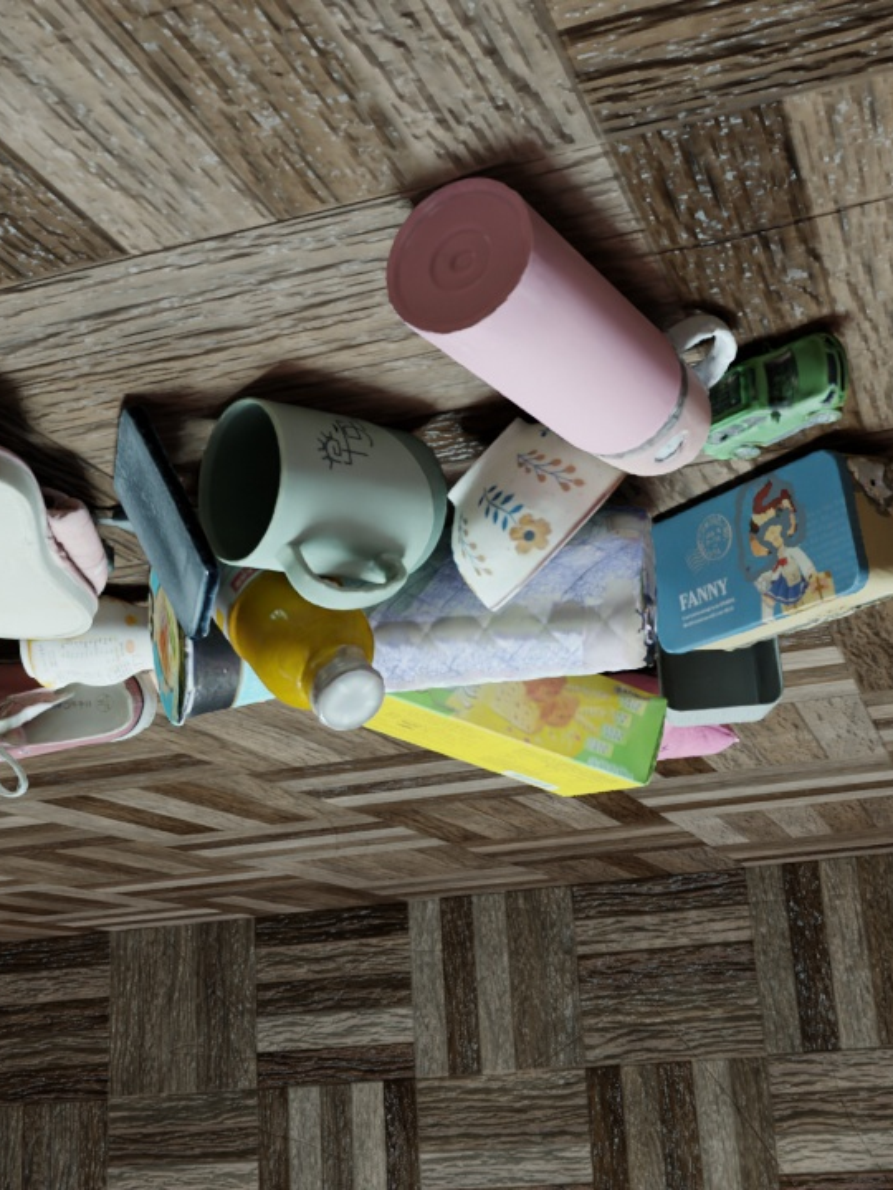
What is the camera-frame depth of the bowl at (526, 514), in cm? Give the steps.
Edges: (602, 459), (474, 593)
Real size across the view ≈ 9.7 cm
Apparent size = sqrt((602 - 474)^2 + (593 - 459)^2) = 185 px
Focal length ≈ 1520 px
Depth = focal length * real size / apparent size = 1520 * 9.7 / 185 = 79.7 cm
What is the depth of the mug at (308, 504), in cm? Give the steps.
Edges: (198, 504), (447, 504)
Real size across the view ≈ 12.6 cm
Apparent size = 447 - 198 = 249 px
Depth = focal length * real size / apparent size = 1520 * 12.6 / 249 = 76.9 cm
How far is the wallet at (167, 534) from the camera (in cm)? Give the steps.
Edges: (118, 425), (211, 627)
Real size across the view ≈ 11.6 cm
Apparent size = sqrt((211 - 118)^2 + (627 - 425)^2) = 222 px
Depth = focal length * real size / apparent size = 1520 * 11.6 / 222 = 79.4 cm
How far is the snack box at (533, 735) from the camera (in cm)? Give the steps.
Edges: (367, 728), (666, 703)
Real size across the view ≈ 22.1 cm
Apparent size = sqrt((666 - 367)^2 + (728 - 703)^2) = 300 px
Depth = focal length * real size / apparent size = 1520 * 22.1 / 300 = 112.0 cm
